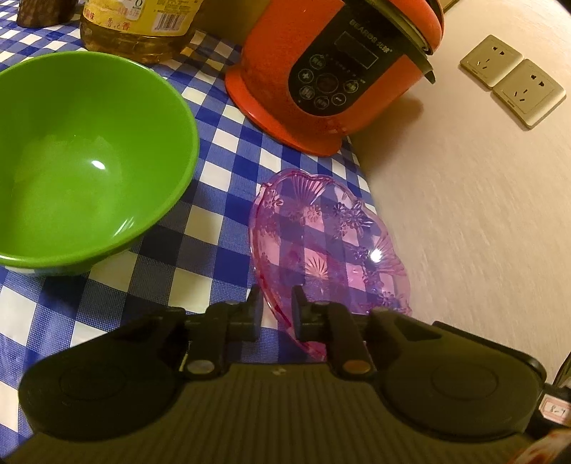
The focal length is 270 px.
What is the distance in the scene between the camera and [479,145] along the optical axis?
9.82 inches

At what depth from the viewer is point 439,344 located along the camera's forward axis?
6.3 cm

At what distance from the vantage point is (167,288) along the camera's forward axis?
0.518ft

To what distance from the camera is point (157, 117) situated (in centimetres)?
14.1

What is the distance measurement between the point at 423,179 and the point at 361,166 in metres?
0.13

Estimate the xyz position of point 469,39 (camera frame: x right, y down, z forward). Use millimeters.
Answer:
(307, -300, 263)

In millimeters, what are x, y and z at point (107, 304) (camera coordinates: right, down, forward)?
(-101, 47, 129)

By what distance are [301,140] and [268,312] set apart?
21.6cm

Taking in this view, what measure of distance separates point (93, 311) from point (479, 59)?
1.678 ft

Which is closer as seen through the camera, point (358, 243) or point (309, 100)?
point (309, 100)

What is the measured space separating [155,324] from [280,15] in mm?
297

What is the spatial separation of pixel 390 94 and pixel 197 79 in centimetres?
23.8

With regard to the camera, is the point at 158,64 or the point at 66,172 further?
the point at 158,64

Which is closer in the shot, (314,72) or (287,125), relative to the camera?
(314,72)

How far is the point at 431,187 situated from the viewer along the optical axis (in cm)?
30.5

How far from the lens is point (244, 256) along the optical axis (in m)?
0.21

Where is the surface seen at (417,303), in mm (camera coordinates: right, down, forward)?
(166, 92, 279)

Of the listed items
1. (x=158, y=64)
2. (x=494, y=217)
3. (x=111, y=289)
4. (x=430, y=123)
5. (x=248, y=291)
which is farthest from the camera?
(x=430, y=123)

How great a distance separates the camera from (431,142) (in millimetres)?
318

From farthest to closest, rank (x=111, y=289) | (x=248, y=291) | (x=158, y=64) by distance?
(x=158, y=64)
(x=248, y=291)
(x=111, y=289)

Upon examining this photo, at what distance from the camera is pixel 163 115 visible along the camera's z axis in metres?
0.14

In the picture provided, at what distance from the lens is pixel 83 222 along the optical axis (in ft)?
0.45

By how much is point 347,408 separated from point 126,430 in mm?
46
